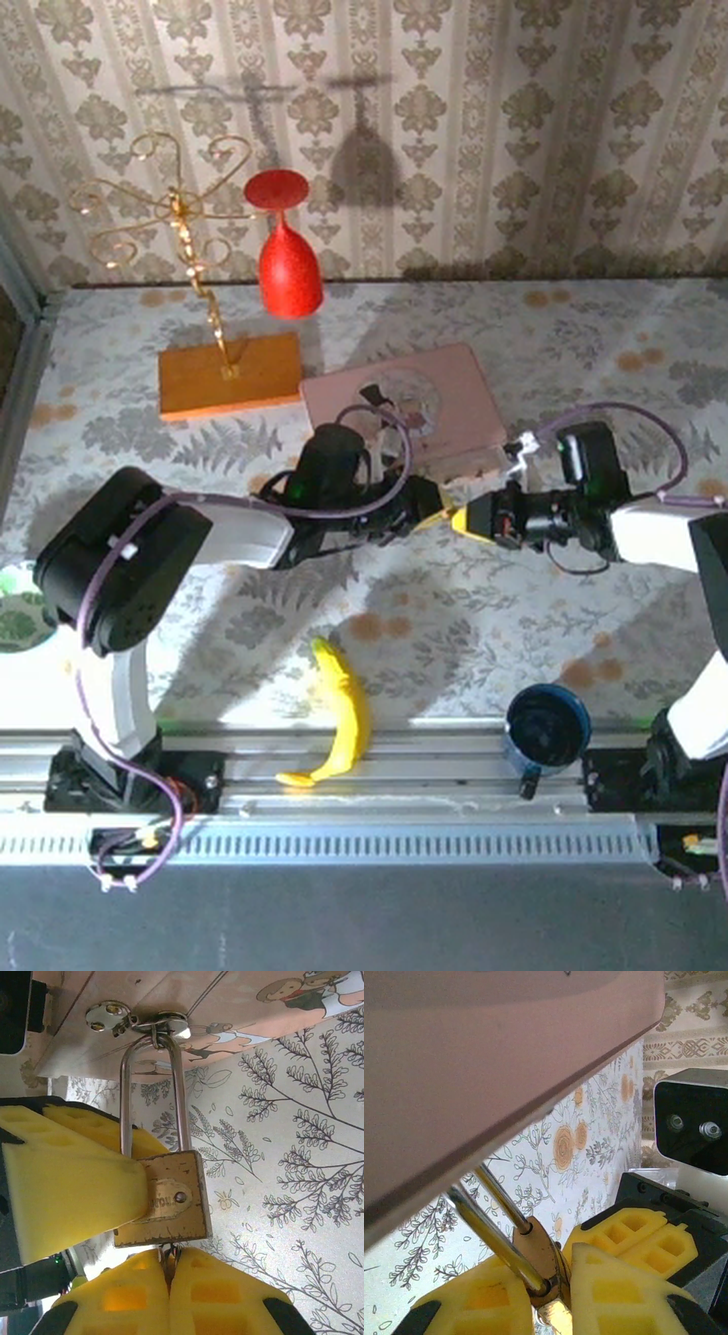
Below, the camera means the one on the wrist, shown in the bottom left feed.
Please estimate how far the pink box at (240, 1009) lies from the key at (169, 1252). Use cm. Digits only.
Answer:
8.3
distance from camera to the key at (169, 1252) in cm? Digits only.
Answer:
8.9
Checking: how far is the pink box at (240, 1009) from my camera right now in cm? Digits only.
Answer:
10.1
